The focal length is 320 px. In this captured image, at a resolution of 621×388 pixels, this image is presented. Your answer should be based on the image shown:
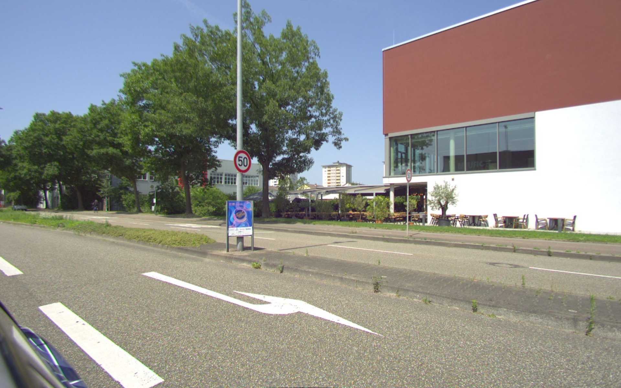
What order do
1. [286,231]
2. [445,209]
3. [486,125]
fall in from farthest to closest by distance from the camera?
[486,125] → [445,209] → [286,231]

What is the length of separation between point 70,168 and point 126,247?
53.8 metres

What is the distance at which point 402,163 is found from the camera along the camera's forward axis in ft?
109

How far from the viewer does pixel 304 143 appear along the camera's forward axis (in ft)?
66.5

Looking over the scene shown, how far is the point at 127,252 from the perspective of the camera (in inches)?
356

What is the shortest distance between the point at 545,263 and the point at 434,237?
5572 mm

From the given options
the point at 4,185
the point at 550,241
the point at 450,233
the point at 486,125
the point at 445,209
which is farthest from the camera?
the point at 4,185

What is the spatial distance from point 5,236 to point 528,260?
20.1m

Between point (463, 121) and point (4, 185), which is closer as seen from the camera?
point (463, 121)

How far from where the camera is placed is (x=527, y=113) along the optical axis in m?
20.5

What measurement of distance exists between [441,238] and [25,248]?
49.0 feet

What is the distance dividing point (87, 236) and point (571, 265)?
54.7ft

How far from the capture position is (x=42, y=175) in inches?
2004

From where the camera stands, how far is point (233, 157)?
7681mm

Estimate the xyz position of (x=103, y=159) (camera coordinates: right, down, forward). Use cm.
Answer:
(-2306, -366, 3668)

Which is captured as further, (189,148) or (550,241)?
(189,148)

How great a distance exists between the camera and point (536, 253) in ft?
35.2

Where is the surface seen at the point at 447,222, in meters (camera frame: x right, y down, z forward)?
(8.82, 1.80, 20.04)

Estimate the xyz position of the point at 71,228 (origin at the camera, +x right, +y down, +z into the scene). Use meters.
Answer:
(-10.91, 1.62, 15.07)

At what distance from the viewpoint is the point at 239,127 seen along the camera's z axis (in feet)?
82.4

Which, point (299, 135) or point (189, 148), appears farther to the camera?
point (189, 148)

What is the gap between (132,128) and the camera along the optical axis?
27333mm

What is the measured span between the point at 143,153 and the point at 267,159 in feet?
43.8
